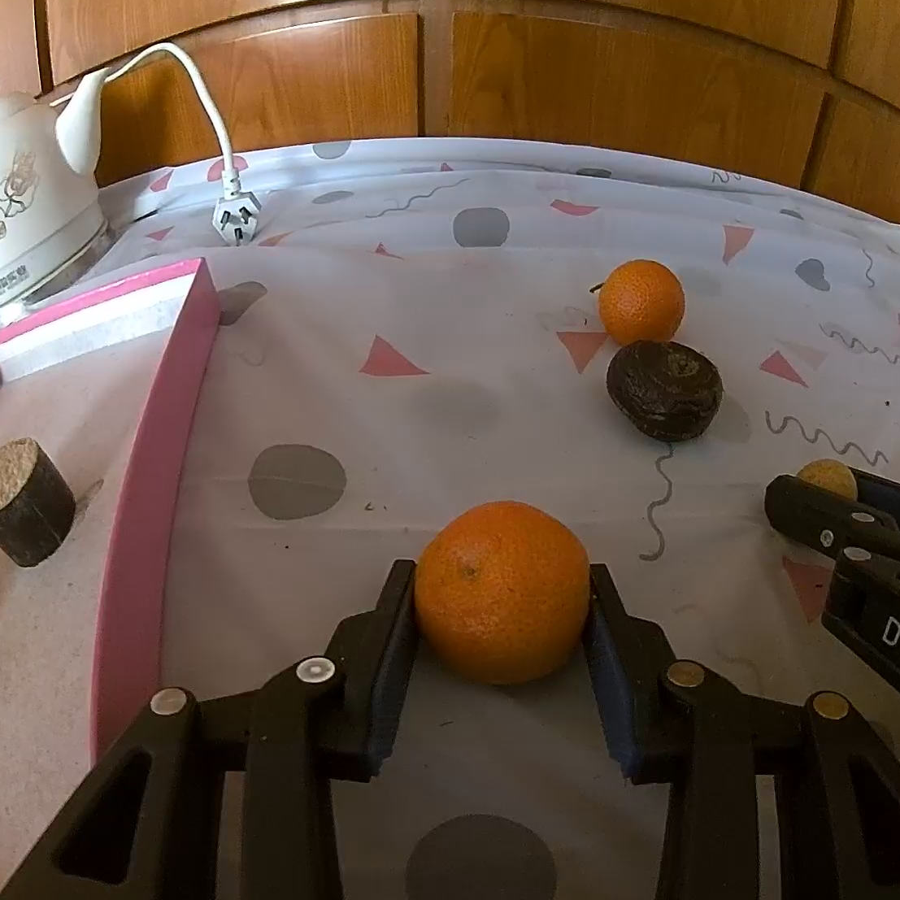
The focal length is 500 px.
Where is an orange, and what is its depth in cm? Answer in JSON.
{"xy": [502, 581], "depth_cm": 9.6}
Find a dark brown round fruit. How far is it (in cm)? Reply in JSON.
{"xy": [665, 387], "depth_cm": 16.1}
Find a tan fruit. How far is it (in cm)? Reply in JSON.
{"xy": [828, 475], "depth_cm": 13.7}
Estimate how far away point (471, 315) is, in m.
0.213
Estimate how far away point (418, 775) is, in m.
0.089
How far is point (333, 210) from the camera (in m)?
0.295
